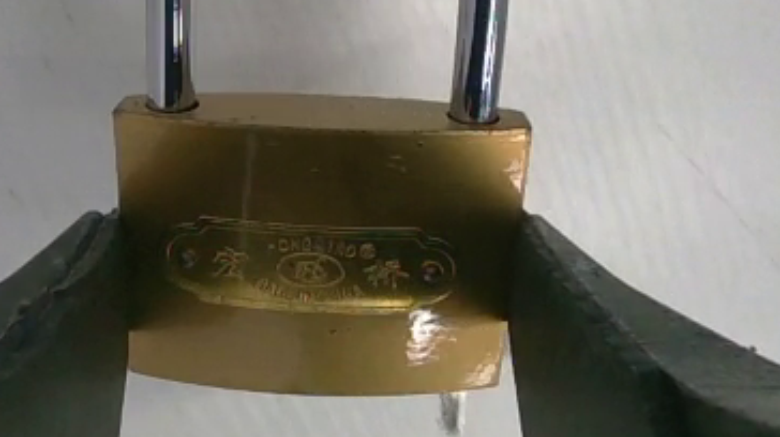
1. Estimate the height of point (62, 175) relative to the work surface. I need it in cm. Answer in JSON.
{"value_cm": 0.0}
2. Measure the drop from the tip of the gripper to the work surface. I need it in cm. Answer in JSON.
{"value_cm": 5.0}
